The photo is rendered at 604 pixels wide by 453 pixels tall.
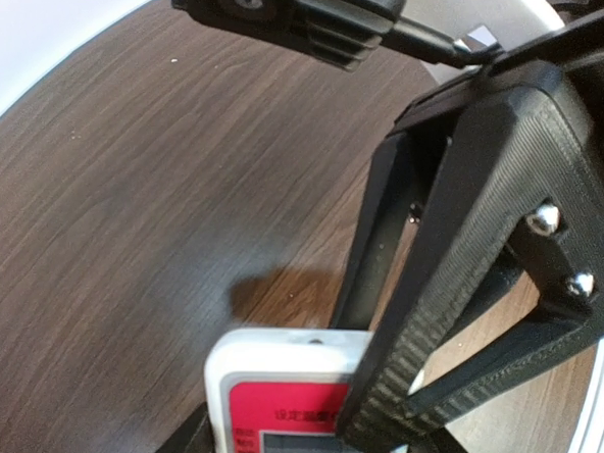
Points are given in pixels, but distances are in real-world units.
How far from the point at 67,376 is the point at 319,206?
237 mm

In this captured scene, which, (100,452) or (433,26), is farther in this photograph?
(100,452)

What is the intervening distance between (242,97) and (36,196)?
0.731 feet

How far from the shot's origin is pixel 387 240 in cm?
9.3

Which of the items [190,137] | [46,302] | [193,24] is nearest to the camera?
[46,302]

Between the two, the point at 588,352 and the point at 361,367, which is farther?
the point at 588,352

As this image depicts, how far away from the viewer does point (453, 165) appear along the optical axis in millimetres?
60

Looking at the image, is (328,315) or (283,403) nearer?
(283,403)

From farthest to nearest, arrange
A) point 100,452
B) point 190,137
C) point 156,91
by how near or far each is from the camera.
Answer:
point 156,91, point 190,137, point 100,452

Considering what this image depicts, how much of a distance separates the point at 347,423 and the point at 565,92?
0.08 meters

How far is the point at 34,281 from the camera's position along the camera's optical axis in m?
0.22

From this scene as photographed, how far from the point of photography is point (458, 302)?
57 mm

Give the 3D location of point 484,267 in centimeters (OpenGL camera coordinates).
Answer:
(3.2, -0.7, -5.4)

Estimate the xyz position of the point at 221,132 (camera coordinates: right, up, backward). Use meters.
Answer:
(-0.072, 0.086, -0.298)

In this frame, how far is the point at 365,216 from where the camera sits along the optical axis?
3.81 inches

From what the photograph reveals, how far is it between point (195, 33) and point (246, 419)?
430mm

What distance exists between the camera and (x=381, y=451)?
0.07 metres

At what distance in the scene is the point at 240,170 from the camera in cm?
28.1

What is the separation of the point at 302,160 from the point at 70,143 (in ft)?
0.76

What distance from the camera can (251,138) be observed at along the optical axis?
29.7cm

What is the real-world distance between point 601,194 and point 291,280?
0.689 ft

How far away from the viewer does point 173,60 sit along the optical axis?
34.2cm

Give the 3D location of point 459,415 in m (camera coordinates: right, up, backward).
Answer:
(0.037, -0.044, -0.066)
